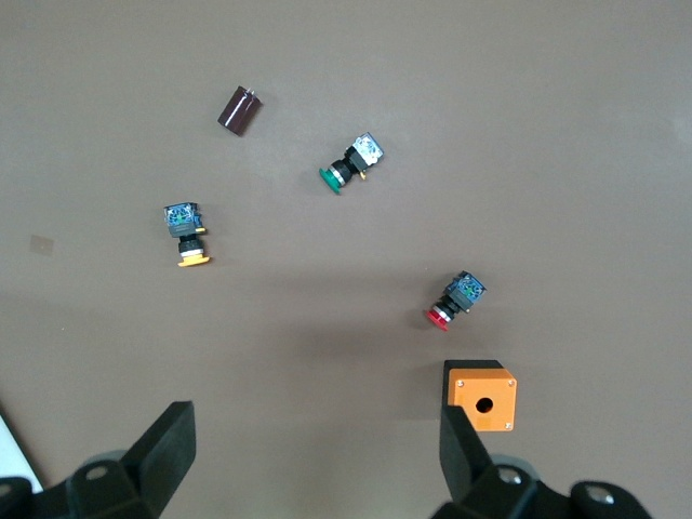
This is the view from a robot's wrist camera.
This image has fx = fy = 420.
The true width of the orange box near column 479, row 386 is 88 millimeters.
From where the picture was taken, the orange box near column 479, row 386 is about 521 millimeters away.
